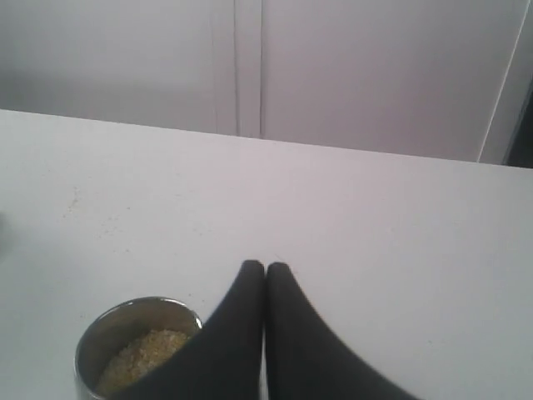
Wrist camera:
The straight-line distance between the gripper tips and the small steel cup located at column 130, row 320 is 163 mm.
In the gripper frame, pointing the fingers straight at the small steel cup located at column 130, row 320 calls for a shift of 80 mm to the left and 95 mm down.
